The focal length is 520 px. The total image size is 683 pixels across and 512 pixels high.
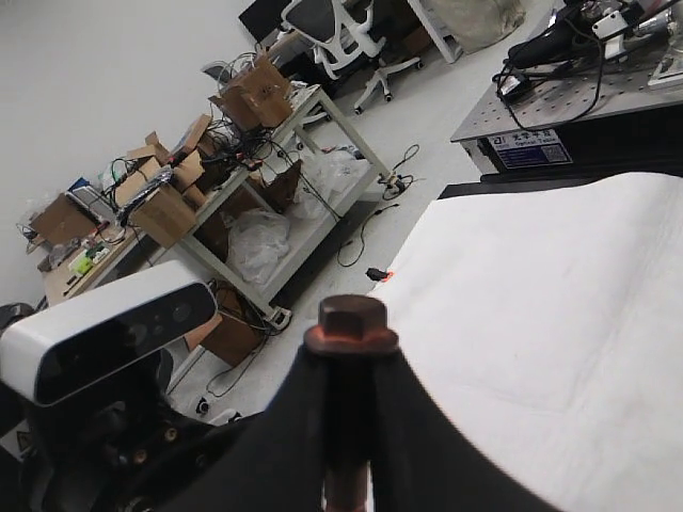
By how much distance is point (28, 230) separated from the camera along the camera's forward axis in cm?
352.6

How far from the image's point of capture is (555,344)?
0.526 metres

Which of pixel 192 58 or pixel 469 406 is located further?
pixel 192 58

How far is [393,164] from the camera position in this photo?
3042 millimetres

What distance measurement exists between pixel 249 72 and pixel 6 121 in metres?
2.069

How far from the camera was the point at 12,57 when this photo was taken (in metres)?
3.507

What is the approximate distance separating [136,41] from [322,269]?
8.343 ft

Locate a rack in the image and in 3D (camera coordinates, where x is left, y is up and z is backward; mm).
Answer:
(333, 113), at (65, 596, -2604)

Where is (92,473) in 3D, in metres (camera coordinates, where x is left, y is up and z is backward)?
(0.085, -0.080, -0.175)

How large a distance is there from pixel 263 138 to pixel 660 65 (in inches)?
81.70

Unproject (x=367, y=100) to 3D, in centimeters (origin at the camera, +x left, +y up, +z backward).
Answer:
(-17.4, 107.9, -425.5)

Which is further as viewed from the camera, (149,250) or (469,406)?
(149,250)

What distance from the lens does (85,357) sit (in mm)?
166

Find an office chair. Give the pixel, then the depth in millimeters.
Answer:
(347,30), 3742 millimeters

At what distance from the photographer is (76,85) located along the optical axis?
3.726 metres

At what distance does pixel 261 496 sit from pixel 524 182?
787mm

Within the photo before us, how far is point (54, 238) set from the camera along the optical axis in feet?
11.476

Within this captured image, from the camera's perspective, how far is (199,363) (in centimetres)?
290.0

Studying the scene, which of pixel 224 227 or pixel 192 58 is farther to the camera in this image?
pixel 192 58
